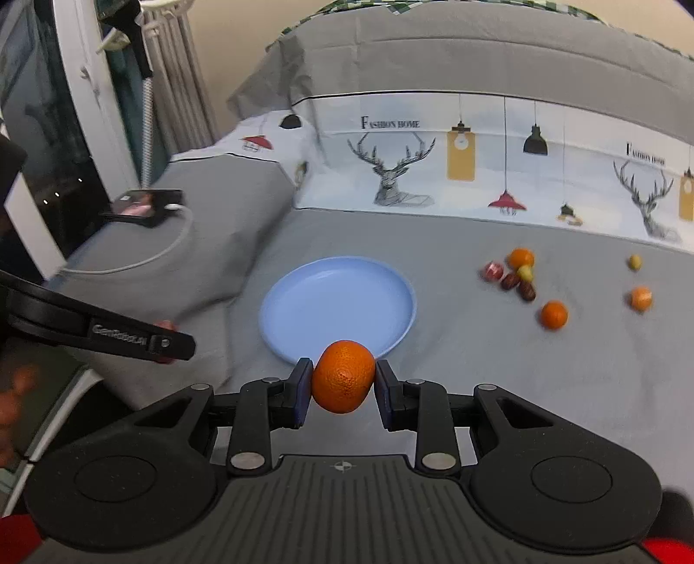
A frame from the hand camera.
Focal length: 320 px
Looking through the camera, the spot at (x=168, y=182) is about 49.6 centimetres away.
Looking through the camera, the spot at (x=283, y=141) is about 63.7 centimetres away.
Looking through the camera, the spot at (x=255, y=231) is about 50.2 centimetres away.
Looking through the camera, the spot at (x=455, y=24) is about 48.7 centimetres away.
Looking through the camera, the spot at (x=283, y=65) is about 68.7 centimetres away.
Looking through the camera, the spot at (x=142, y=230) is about 38.6 centimetres away.
